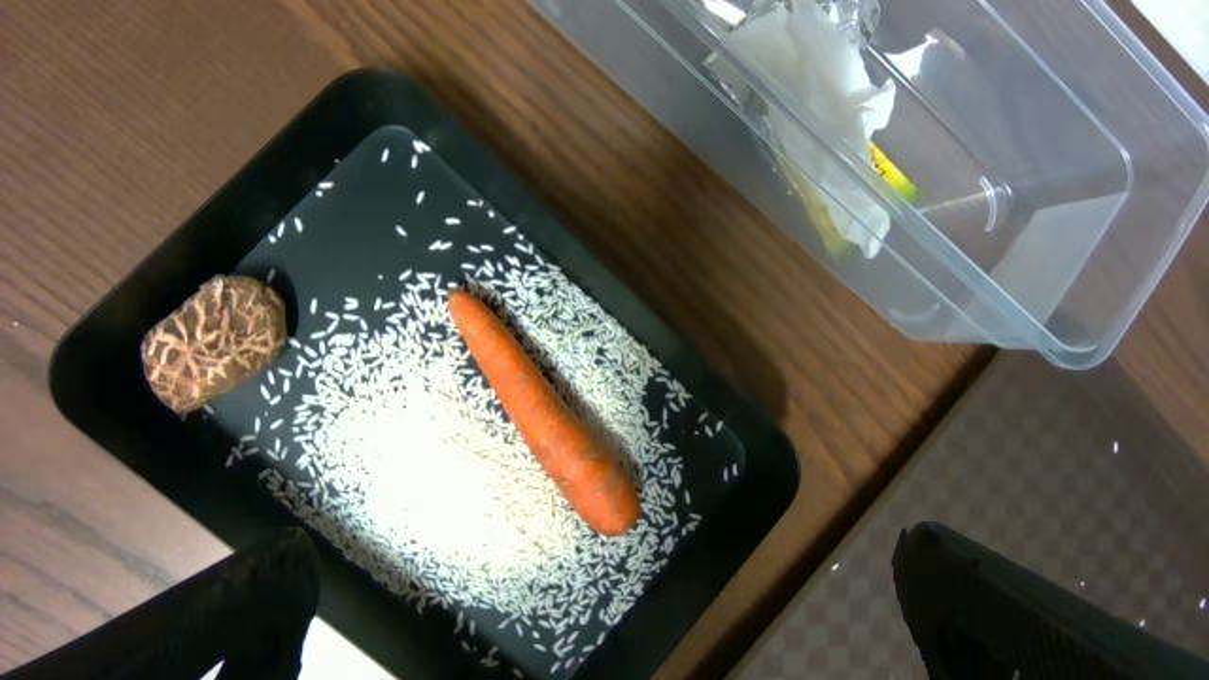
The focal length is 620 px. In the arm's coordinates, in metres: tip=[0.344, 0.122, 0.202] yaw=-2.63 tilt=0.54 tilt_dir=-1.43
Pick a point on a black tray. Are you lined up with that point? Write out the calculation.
Black tray: pixel (170, 450)
Spot straight below the gripper: (516, 430)
Offset right in the picture ≈ -0.149 m
Offset up in the picture ≈ -0.009 m
Picture right, in the arm's axes = (cos(yaw), sin(yaw)) = (cos(-2.63), sin(-2.63)) = (-0.872, -0.490)
Picture up, in the arm's axes = (-sin(yaw), cos(yaw)) = (0.490, -0.872)
Move = offset right · picture right + offset up · picture up = -0.149 · (-0.872, -0.490) + (-0.009) · (0.490, -0.872) = (0.126, 0.081) m
Goal = tip + move = (0.344, 0.122) + (0.126, 0.081) = (0.470, 0.203) m
Length of the move = √(0.126² + 0.081²) = 0.150 m
Lined up (within 0.02 m)? 0.150 ≥ 0.02, so no
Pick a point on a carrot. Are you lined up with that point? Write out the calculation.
Carrot: pixel (577, 461)
Spot straight below the gripper: (516, 430)
Offset right in the picture ≈ 0.027 m
Offset up in the picture ≈ -0.014 m
Picture right, in the arm's axes = (cos(yaw), sin(yaw)) = (cos(-2.63), sin(-2.63)) = (-0.872, -0.490)
Picture up, in the arm's axes = (-sin(yaw), cos(yaw)) = (0.490, -0.872)
Move = offset right · picture right + offset up · picture up = 0.027 · (-0.872, -0.490) + (-0.014) · (0.490, -0.872) = (-0.030, -0.001) m
Goal = tip + move = (0.344, 0.122) + (-0.030, -0.001) = (0.314, 0.121) m
Length of the move = √((-0.030)² + (-0.001)²) = 0.030 m
Lined up (within 0.02 m)? 0.030 ≥ 0.02, so no
